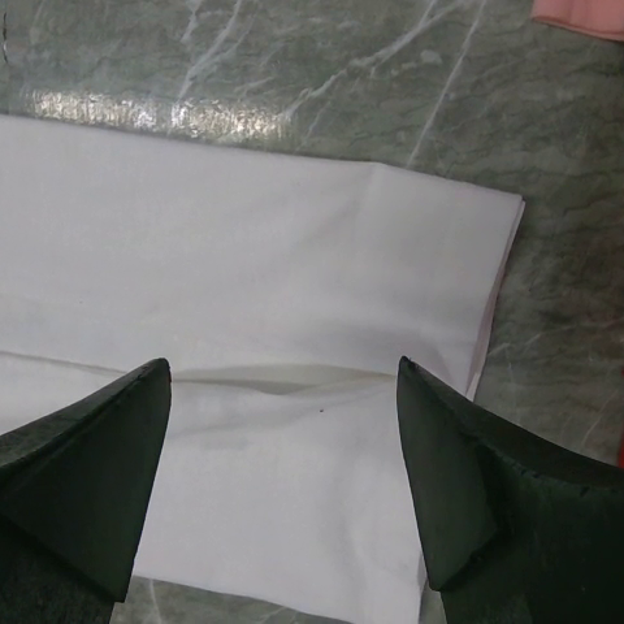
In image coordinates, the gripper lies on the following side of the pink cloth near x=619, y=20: left.
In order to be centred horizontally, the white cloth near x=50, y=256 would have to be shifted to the right.
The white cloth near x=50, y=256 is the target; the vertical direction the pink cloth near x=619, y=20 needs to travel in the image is down.
